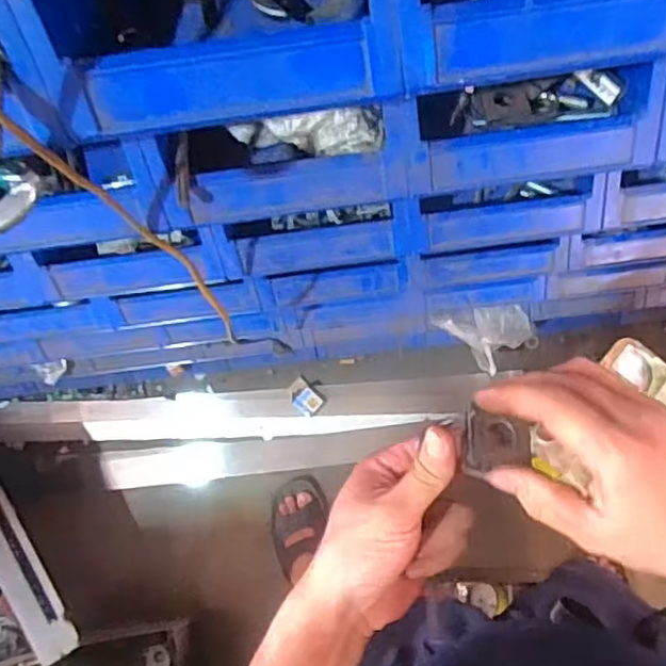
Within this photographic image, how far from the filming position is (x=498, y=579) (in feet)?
4.011

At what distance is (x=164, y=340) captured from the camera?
3.666 feet

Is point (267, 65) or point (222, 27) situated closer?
point (267, 65)

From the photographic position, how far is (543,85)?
0.590 metres

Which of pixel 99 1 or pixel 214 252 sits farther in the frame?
pixel 214 252

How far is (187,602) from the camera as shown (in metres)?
1.434

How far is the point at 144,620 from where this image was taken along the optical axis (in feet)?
4.753

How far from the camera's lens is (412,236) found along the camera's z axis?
0.739 metres

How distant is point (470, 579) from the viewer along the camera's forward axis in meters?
1.228

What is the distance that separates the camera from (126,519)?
4.892 feet

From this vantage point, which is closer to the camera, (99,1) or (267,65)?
(267,65)

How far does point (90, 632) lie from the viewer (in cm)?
144.3

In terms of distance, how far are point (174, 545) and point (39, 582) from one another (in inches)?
11.35

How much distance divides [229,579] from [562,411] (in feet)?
4.040

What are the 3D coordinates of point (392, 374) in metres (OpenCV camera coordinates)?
(0.136, 0.097, 1.455)

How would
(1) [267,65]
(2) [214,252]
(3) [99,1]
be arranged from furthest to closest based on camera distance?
(2) [214,252] → (3) [99,1] → (1) [267,65]

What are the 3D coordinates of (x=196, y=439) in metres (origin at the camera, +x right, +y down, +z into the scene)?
(-0.287, 0.241, 1.497)

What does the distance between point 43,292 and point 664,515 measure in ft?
2.312

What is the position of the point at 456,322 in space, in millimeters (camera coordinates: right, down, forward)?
(220, -12, 1167)

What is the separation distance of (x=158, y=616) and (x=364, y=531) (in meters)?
1.227

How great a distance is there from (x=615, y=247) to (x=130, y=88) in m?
0.646

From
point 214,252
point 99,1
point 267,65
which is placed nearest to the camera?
point 267,65

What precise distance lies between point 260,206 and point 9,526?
0.939 m
